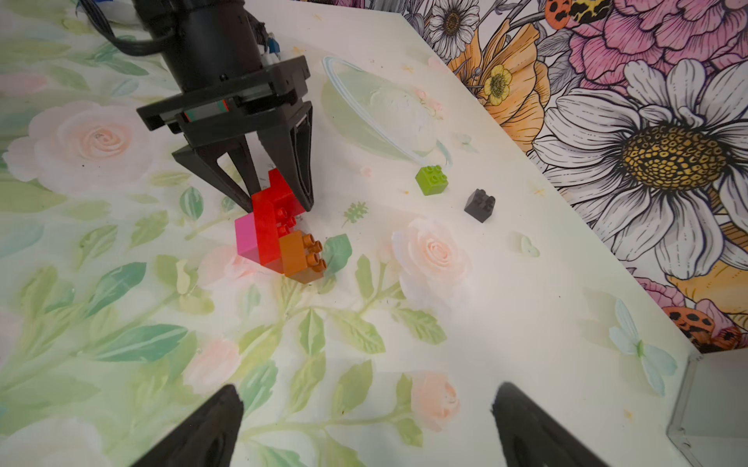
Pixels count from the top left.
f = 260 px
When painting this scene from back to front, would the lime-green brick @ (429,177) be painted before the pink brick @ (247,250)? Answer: yes
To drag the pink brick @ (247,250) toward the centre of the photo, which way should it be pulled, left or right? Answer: right
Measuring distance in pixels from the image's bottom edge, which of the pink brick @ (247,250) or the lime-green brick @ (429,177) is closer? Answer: the pink brick
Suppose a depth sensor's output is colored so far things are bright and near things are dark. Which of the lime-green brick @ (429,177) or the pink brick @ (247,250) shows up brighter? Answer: the lime-green brick
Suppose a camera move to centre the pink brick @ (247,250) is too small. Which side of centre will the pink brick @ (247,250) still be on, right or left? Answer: left
